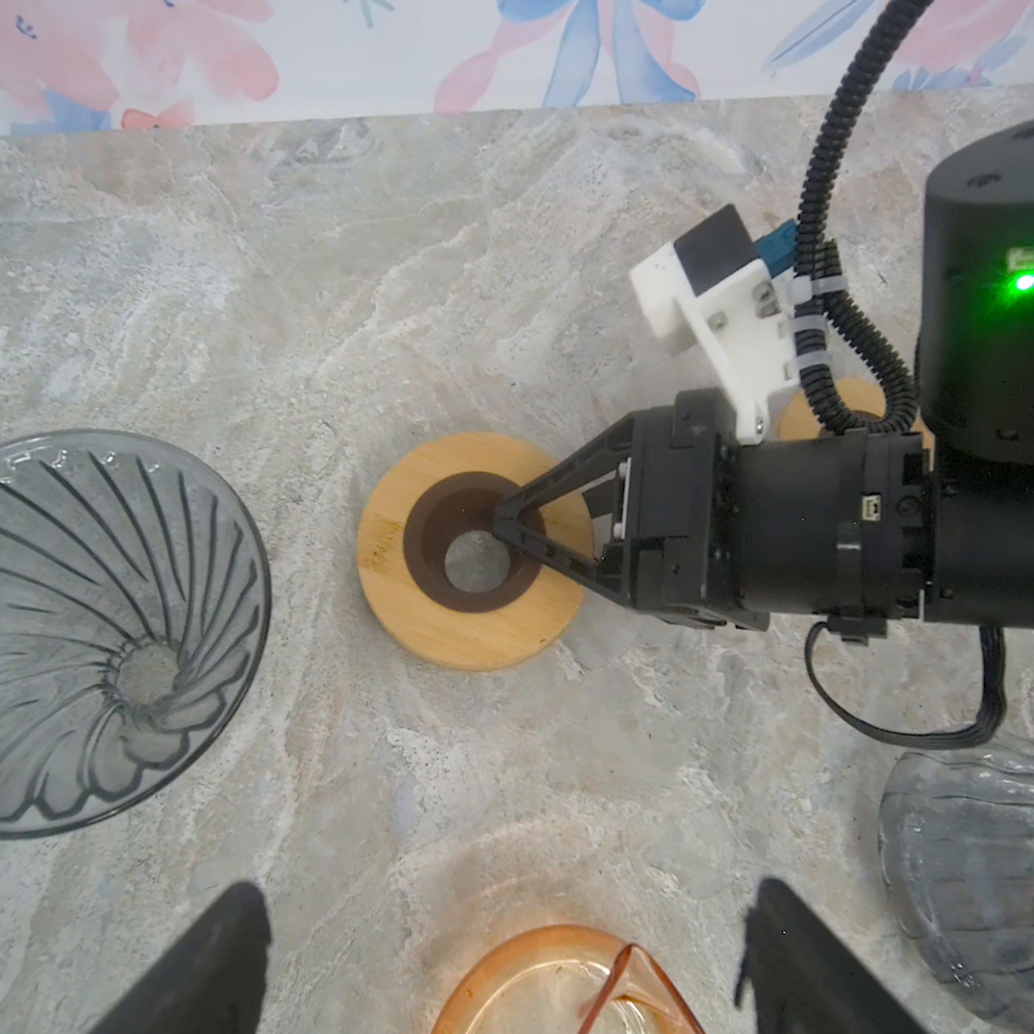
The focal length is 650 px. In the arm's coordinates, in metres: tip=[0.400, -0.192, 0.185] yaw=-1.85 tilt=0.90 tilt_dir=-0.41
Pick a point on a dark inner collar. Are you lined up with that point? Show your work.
Dark inner collar: pixel (429, 534)
Spot straight below the gripper: (432, 880)
Error right in the image ≈ -0.007 m
Error up in the image ≈ 0.124 m
Image right, in the arm's axes = (cos(yaw), sin(yaw)) = (cos(-1.85), sin(-1.85)) = (-0.276, -0.961)
Image up, in the arm's axes = (-sin(yaw), cos(yaw)) = (0.961, -0.276)
Move = error right × image right + error up × image up = -0.007 × (-0.276, -0.961) + 0.124 × (0.961, -0.276) = (0.121, -0.027) m
Target = tip + move = (0.400, -0.192) + (0.121, -0.027) = (0.521, -0.219) m
Length of the move = √(0.121² + (-0.027)²) = 0.124 m
Lined up (within 0.02 m)? 0.124 ≥ 0.02, so no
